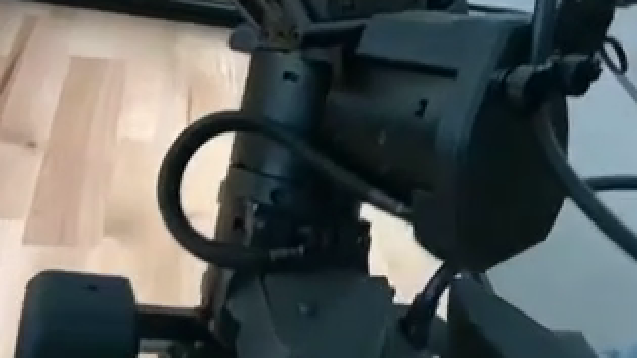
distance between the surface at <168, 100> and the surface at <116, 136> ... 2.5 inches
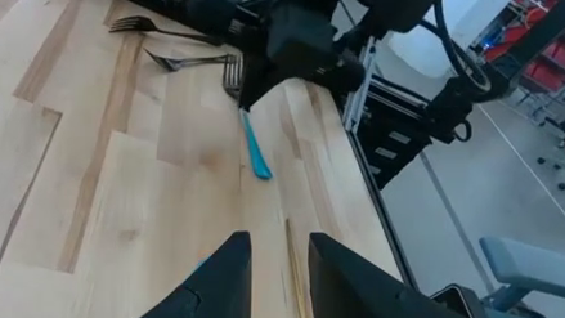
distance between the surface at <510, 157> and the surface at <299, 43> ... 176.8 inches
